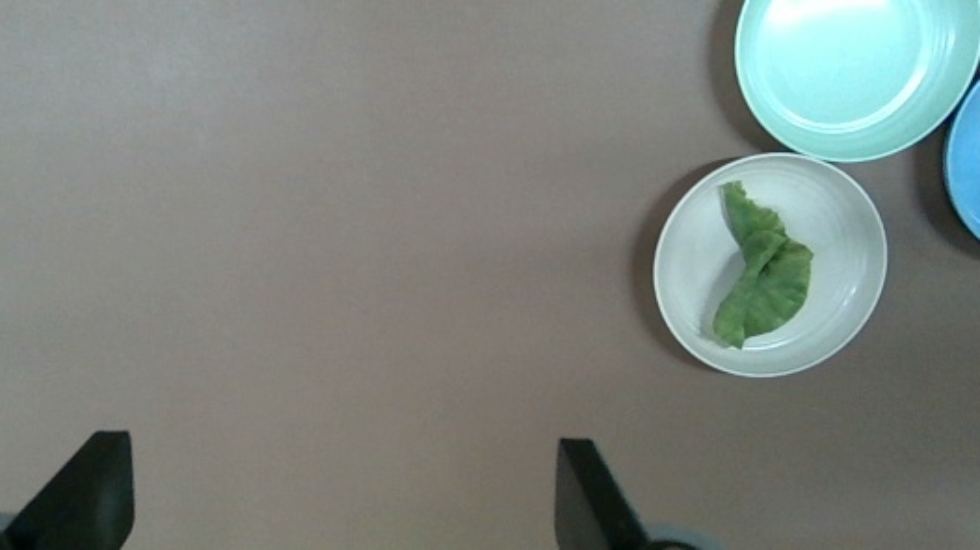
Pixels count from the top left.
**Which side, right or left, should the arm veer to avoid clipping the plate at (x=824, y=210)?**
Left.

**Should the camera pan right to bring the plate at (x=824, y=210) to the centre of the shot?**
Yes.

**In which direction, left or right, would the green lettuce travel across the frame if it were brought toward the middle?**
Left.

